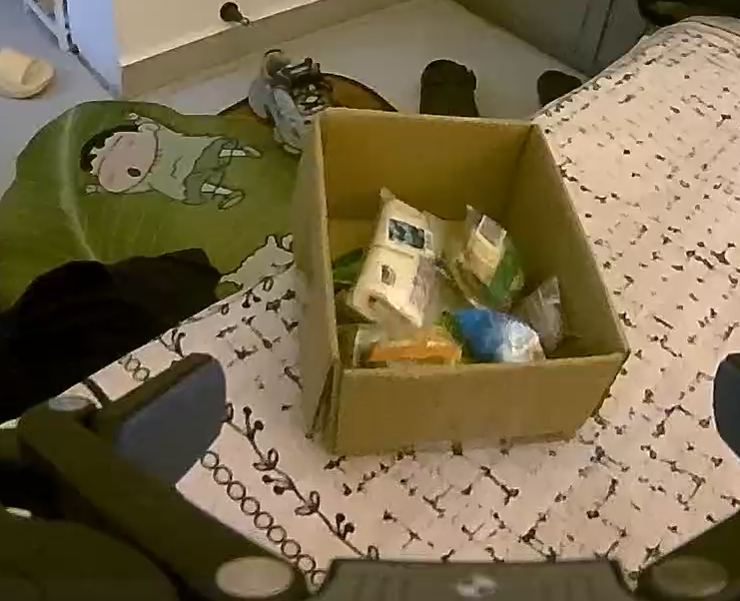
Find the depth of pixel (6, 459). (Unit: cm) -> It's 8.6 cm away.
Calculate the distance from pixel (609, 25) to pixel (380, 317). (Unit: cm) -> They're about 134.8 cm apart.
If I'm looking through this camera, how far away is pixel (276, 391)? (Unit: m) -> 0.430 m from the camera.
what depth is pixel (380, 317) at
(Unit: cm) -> It's about 40.8 cm away.
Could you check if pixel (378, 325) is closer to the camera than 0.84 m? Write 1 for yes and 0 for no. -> 1
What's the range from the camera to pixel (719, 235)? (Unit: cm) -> 55.1 cm or so.
